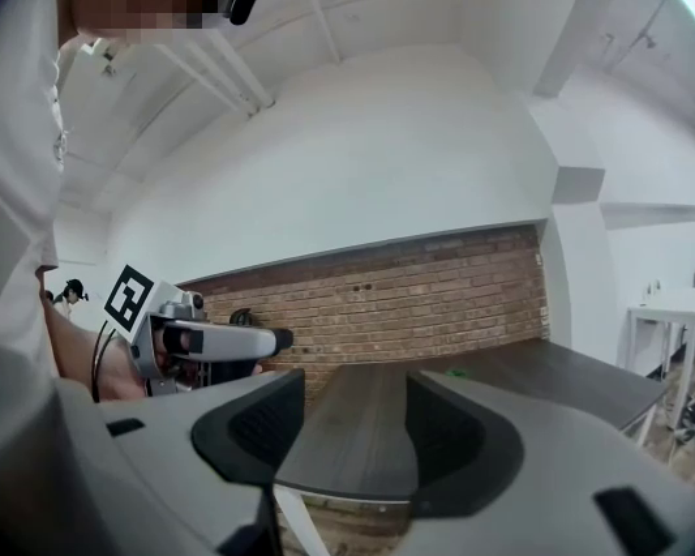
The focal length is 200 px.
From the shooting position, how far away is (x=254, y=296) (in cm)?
134.2

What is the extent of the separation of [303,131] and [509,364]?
180.6 cm

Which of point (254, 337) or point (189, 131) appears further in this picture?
point (189, 131)

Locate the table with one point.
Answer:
(539,379)

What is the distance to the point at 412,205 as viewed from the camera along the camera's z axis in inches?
37.70

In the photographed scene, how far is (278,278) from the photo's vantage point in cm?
129.5

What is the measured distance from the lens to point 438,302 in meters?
1.025

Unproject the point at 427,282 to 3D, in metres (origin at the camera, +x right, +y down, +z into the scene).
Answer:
(0.442, 0.026, 1.049)

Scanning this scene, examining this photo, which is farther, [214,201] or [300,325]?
[214,201]

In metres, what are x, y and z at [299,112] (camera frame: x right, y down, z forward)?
(-0.365, -1.235, 1.198)

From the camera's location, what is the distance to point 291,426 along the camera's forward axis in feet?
0.299

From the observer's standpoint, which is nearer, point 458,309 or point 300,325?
point 458,309

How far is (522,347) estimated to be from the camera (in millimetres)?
794

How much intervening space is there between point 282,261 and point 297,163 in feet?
2.119

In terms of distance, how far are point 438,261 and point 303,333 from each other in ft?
3.053

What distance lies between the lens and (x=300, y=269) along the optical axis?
4.115 feet

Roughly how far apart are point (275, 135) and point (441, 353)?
183.8 cm

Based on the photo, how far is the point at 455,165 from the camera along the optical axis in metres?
0.903
